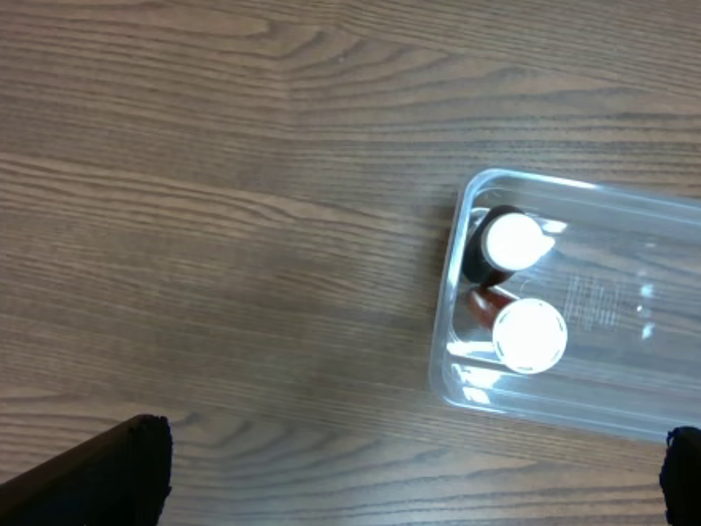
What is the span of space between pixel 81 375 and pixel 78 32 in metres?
0.241

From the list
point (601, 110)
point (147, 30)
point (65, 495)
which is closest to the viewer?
point (65, 495)

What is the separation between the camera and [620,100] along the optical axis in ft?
1.173

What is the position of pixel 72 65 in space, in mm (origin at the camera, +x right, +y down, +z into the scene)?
(-192, -138, 386)

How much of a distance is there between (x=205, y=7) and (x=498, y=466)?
15.40 inches

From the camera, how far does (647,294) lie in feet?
1.172

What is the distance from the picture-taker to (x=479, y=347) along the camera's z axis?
36.7 cm

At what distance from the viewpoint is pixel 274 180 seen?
0.377 metres

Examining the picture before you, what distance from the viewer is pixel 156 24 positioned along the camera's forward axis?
0.381 m

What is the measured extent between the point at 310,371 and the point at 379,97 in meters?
0.202

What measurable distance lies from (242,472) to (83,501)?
0.328 metres

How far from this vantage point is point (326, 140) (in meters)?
0.373

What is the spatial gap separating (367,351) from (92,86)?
0.882ft

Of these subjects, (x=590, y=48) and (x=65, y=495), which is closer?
(x=65, y=495)

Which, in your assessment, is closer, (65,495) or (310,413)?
(65,495)

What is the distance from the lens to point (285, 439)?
0.378 meters

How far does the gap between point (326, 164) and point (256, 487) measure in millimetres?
236

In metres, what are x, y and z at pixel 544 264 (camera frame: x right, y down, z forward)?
(0.142, 0.001, 0.362)

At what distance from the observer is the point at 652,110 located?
1.168 feet

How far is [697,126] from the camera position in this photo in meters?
0.354

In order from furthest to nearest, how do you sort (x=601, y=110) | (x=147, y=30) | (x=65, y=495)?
(x=147, y=30) → (x=601, y=110) → (x=65, y=495)

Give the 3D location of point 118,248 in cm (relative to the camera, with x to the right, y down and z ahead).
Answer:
(-16.1, -1.0, 38.5)
